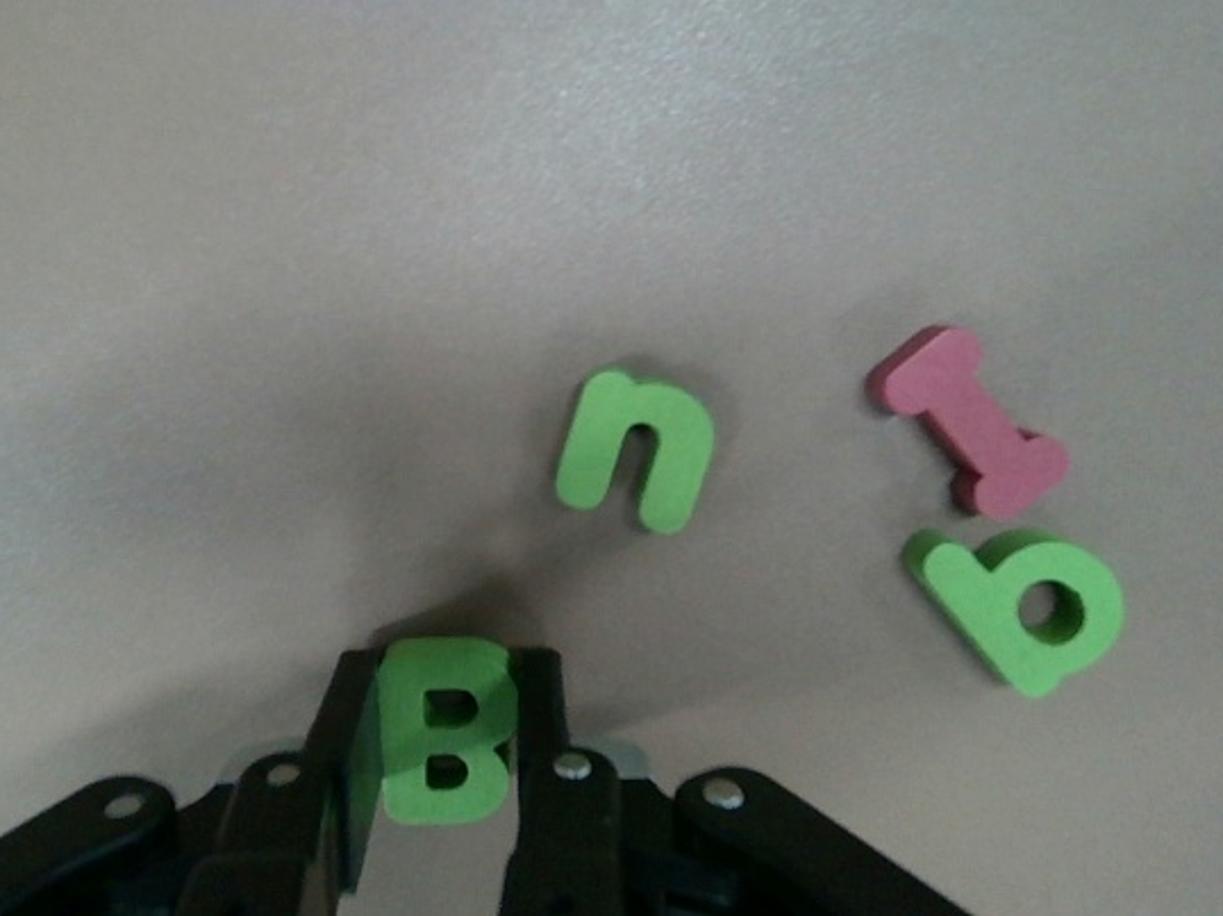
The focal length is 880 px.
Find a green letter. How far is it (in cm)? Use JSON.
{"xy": [980, 587], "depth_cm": 14.4}
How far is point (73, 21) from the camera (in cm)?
14.6
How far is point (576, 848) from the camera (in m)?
0.094
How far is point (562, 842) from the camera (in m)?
0.096
